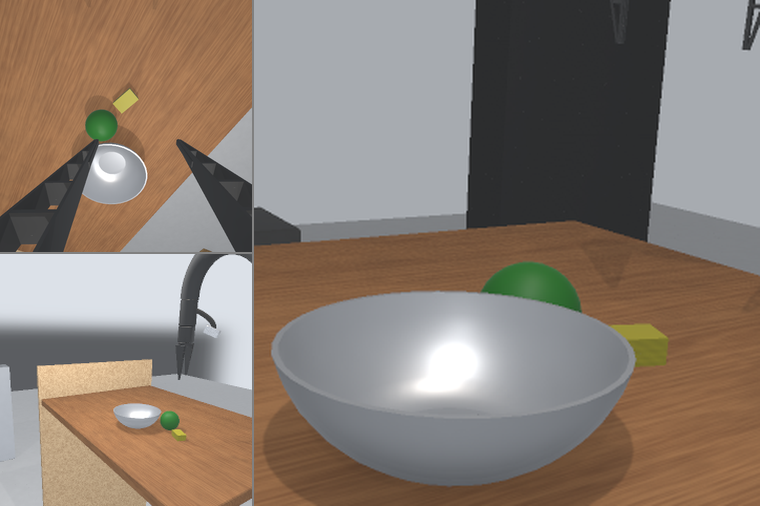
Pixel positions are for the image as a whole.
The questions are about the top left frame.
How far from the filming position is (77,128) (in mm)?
357

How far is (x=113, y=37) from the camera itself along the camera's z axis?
0.28m

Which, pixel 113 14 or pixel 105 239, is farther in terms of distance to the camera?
pixel 105 239

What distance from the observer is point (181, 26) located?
0.27 m

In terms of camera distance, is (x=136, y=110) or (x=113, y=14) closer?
(x=113, y=14)

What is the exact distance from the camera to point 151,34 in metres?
0.28

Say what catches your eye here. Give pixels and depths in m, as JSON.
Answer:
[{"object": "bowl", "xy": [115, 174], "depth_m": 0.401}, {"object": "ball", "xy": [101, 125], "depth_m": 0.283}, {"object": "block", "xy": [125, 100], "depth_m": 0.310}]

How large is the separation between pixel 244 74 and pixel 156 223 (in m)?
1.92

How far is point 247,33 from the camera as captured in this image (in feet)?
0.90

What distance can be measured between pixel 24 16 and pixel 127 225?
0.59m

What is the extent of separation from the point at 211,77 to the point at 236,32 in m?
0.09

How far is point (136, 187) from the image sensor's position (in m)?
0.37

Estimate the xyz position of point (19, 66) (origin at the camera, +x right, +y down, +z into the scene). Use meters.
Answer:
(-0.213, -0.119, 0.308)

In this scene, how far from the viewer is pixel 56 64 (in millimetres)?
304

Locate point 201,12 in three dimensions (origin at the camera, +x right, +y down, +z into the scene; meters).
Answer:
(0.135, -0.204, 0.265)

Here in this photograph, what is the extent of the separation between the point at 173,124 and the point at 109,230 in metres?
0.41

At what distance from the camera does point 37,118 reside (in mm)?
349
